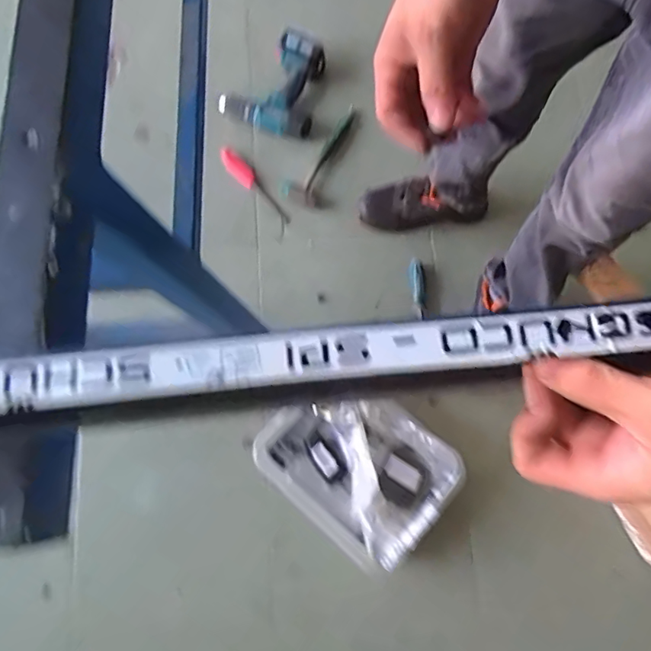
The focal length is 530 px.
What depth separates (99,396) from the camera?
26.4cm

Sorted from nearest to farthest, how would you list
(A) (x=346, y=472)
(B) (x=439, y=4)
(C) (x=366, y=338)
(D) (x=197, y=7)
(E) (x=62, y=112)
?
(C) (x=366, y=338), (B) (x=439, y=4), (E) (x=62, y=112), (D) (x=197, y=7), (A) (x=346, y=472)

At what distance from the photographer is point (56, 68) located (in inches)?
15.60

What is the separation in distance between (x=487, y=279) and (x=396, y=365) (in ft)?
2.795

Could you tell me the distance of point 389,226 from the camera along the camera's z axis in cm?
121.9

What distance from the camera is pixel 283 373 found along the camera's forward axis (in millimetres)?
263

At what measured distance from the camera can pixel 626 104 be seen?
23.01 inches

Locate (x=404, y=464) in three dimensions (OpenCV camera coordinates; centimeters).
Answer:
(15.9, 28.0, 105.6)

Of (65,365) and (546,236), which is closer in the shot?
(65,365)

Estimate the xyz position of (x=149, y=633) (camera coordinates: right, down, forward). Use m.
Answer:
(-0.396, 0.694, 1.182)

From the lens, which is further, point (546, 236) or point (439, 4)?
point (546, 236)

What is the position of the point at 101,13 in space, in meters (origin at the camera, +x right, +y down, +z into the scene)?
(-0.195, -0.271, 0.456)

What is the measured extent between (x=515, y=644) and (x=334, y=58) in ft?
4.525

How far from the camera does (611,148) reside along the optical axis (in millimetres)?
602

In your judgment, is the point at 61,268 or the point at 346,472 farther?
the point at 346,472

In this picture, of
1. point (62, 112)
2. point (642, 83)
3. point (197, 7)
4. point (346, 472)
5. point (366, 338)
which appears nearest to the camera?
point (366, 338)

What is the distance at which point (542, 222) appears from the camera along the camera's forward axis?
0.833 m

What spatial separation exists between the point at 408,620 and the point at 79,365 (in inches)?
42.55

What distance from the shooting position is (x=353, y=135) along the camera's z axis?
50.49 inches

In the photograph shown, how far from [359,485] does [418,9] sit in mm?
856

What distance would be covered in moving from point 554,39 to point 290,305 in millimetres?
726

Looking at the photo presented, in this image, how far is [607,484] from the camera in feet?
0.835

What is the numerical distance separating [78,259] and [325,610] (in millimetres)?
1004
